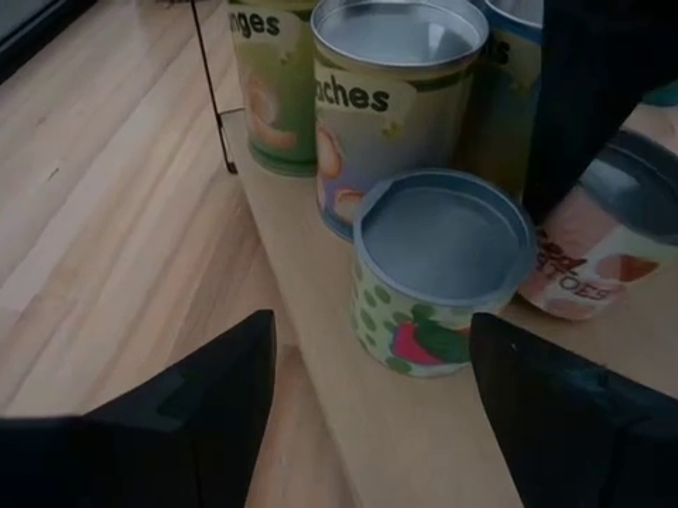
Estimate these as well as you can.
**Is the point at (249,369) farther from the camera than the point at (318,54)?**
Nope

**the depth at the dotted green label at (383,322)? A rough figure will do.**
169 mm

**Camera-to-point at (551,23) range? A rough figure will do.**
154 mm

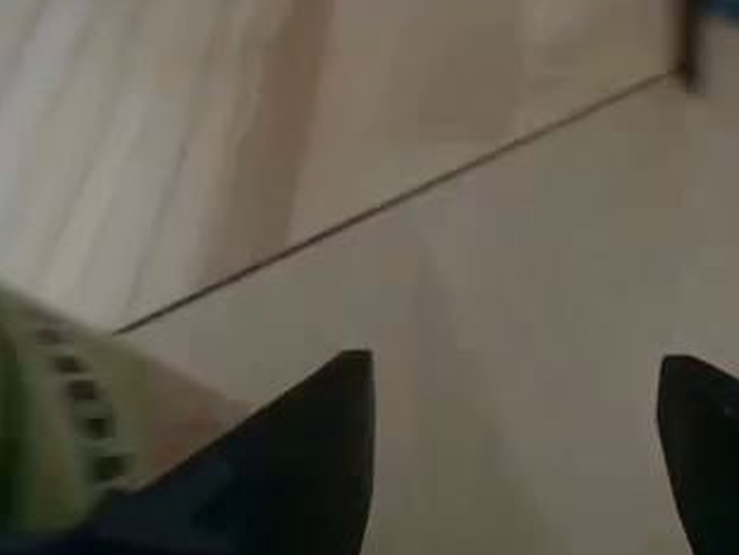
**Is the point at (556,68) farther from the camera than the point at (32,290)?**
Nope

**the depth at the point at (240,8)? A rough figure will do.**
298 mm

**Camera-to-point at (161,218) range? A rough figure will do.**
270 mm

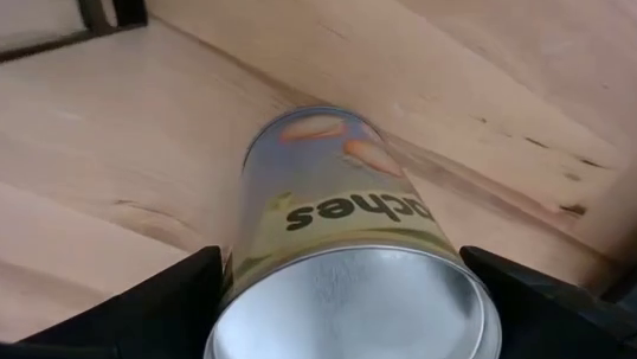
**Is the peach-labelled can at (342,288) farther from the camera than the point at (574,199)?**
Nope

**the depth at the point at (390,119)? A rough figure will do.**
162 mm

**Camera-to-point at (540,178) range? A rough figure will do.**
181 mm

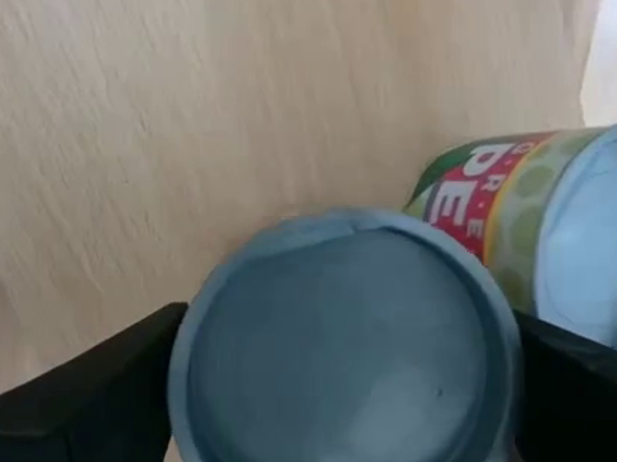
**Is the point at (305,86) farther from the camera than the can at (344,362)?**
Yep

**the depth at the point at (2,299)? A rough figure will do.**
158 mm

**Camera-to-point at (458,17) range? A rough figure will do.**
158 mm

